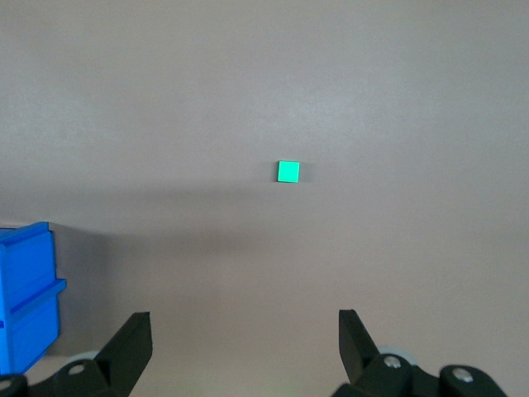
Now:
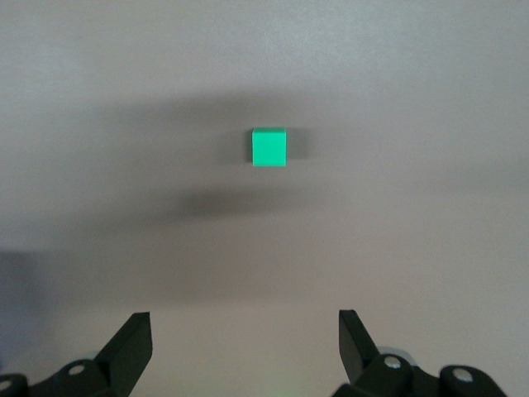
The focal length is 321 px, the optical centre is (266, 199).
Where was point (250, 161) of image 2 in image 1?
[275, 179]
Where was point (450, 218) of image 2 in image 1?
[400, 226]
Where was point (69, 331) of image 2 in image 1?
[125, 302]
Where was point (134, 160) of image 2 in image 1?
[201, 175]
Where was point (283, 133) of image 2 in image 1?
[298, 163]
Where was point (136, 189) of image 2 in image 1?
[198, 194]
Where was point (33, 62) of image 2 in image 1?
[152, 112]
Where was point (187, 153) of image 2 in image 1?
[235, 173]
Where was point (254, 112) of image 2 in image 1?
[279, 151]
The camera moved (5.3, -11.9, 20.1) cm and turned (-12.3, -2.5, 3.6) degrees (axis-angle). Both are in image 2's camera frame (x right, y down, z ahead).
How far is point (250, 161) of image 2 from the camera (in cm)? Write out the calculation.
Same point in image 1: (275, 179)
Lens distortion: small
Without the rotation = (275, 179) rotated by (12.3, 2.5, -3.6) degrees = (286, 107)
Parallax in y = 107 − 161 = -54 px
Pixels from centre = 107 − 199 = -92 px
Depth = (focal length × move down − pixels from centre × move ahead) ÷ parallax = (321 × (-11.9) − (-92) × 20.1) ÷ (-54) = (-3819.9 − (-1849.2)) ÷ (-54) = -1970.7 ÷ (-54) = 36.5 cm
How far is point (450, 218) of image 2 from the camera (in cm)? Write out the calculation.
Same point in image 1: (400, 226)
Lens distortion: small
Without the rotation = (400, 226) rotated by (12.3, 2.5, -3.6) degrees = (417, 147)
Parallax in y = 147 − 218 = -71 px
Pixels from centre = 147 − 199 = -52 px
Depth = (focal length × move down − pixels from centre × move ahead) ÷ parallax = (321 × (-11.9) − (-52) × 20.1) ÷ (-71) = (-3819.9 − (-1045.2)) ÷ (-71) = -2774.7 ÷ (-71) = 39.1 cm
